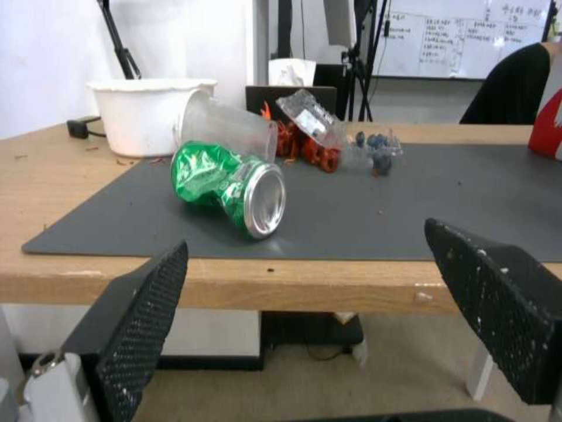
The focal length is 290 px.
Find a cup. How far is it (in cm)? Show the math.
Pixel: (226, 125)
Endpoints: (181, 119), (276, 132)
Size in pixels = √((276 − 181)² + (132 − 119)²) = 96 px
True size ≈ 14.3 cm
Distance = focal length × true size ÷ size in pixels = 290 × 14.3 ÷ 96 = 43.2 cm
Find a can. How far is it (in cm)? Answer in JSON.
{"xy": [231, 187], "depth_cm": 26.5}
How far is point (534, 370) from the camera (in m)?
0.068
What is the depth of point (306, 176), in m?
0.425
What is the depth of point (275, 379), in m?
1.122
